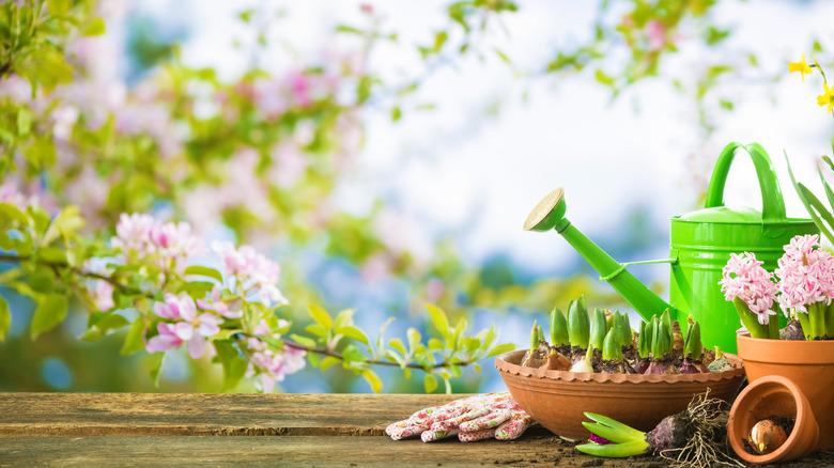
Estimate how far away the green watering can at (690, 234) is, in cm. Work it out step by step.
Endpoints: (536, 204), (735, 353)
Actual size ~ 32.8 cm
Apparent size = sqrt((735 - 536)**2 + (353 - 204)**2) = 249 px
Focal length ~ 2010 px
Distance = focal length * actual size / apparent size = 2010 * 32.8 / 249 = 264.8 cm
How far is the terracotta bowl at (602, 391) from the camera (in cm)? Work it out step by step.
Endpoints: (499, 374), (743, 379)
Actual size ~ 29.5 cm
Apparent size = sqrt((743 - 499)**2 + (379 - 374)**2) = 244 px
Distance = focal length * actual size / apparent size = 2010 * 29.5 / 244 = 243.0 cm
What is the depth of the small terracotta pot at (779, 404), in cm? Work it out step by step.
Endpoints: (727, 427), (819, 428)
Actual size ~ 10.9 cm
Apparent size = sqrt((819 - 727)**2 + (428 - 427)**2) = 92 px
Distance = focal length * actual size / apparent size = 2010 * 10.9 / 92 = 238.1 cm
